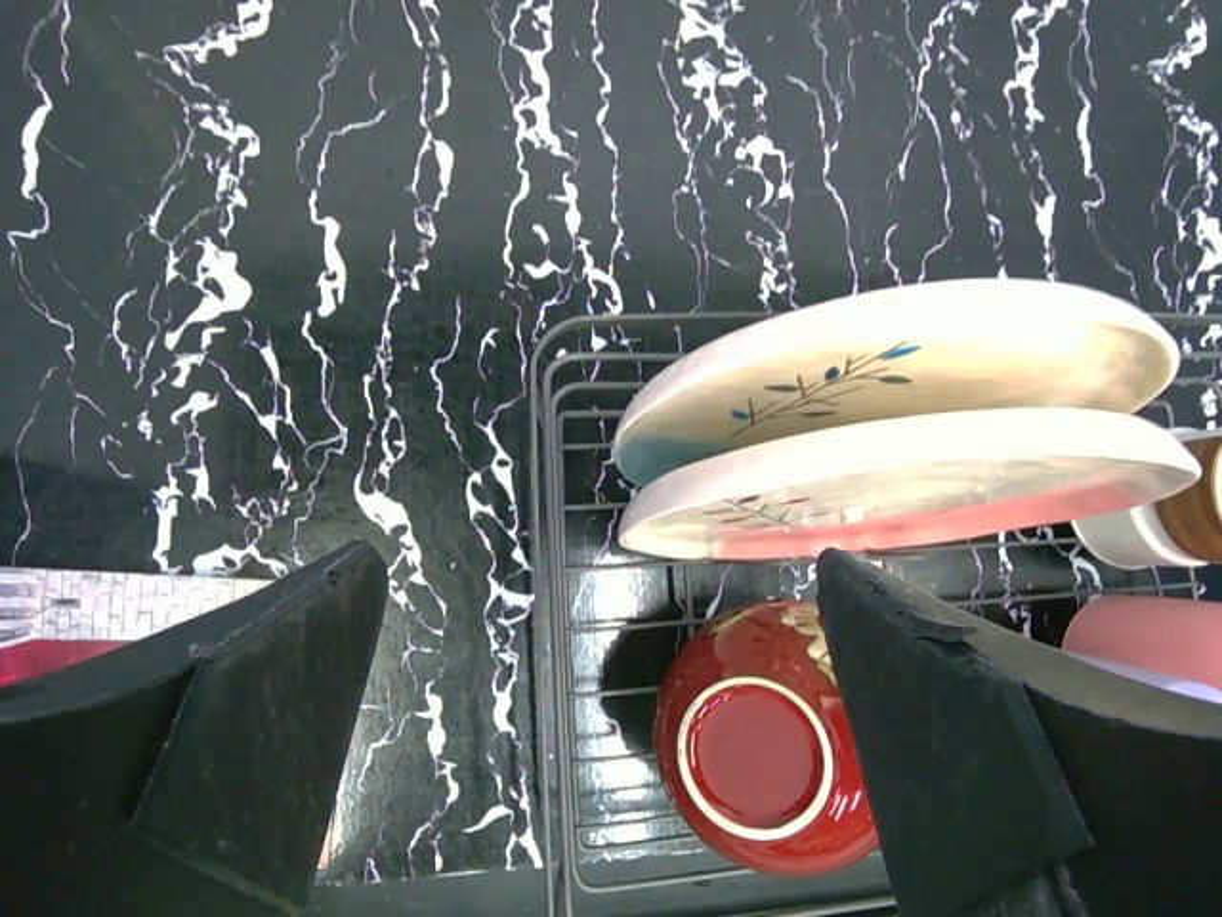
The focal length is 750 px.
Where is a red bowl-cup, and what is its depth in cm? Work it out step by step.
Position in the image: (757, 755)
Edge pixels: (719, 618), (788, 874)
Apparent size = √((788 − 719)² + (874 − 618)²) = 265 px
True size ≈ 10.0 cm
Distance = focal length × true size ÷ apparent size = 750 × 10.0 ÷ 265 = 28.3 cm
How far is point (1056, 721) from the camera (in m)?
0.07
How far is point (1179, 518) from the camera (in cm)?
34.9
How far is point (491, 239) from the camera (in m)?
0.40
